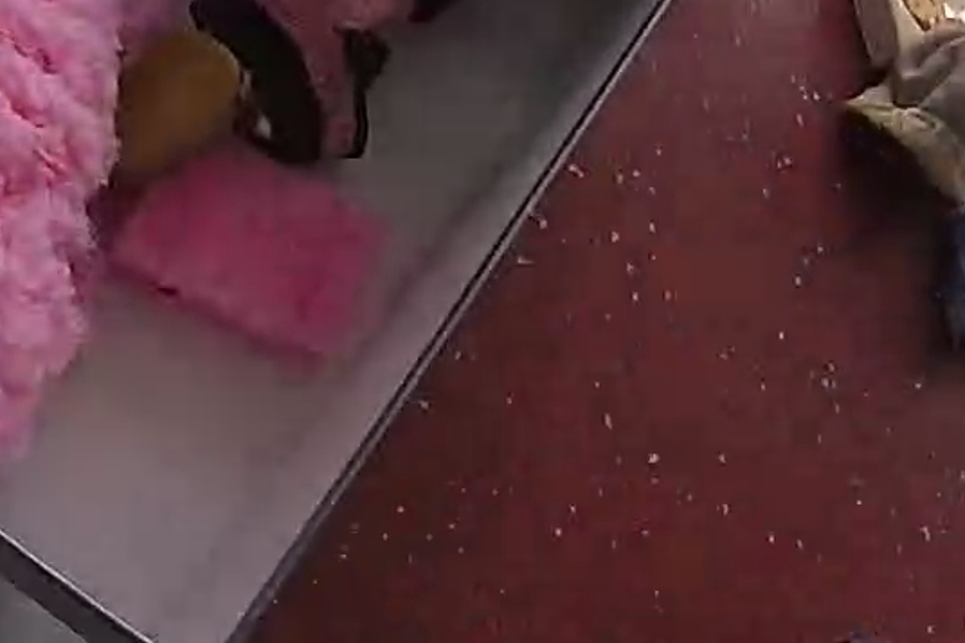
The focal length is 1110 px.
1. Is the pink sponge less wide than 9.8 centimeters? Write 1 for yes and 0 for no.
1
2. left or right: which way must the pink sponge shift to be centred horizontally in the frame?
Right
